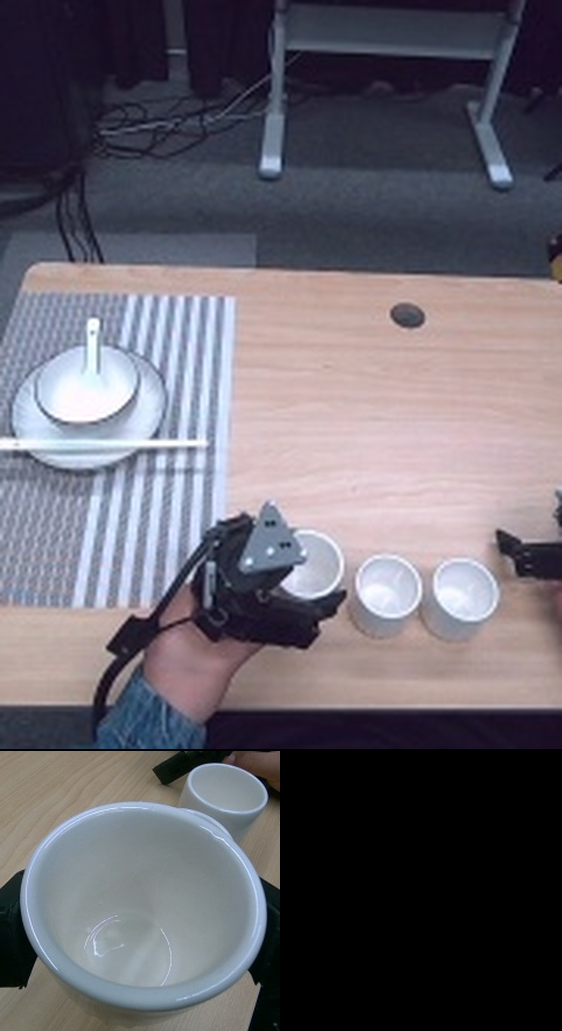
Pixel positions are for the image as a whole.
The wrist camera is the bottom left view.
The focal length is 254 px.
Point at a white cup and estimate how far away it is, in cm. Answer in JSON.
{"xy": [144, 909], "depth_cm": 12.1}
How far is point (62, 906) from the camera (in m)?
0.10
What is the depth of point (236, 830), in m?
0.19
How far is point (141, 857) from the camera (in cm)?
10.5
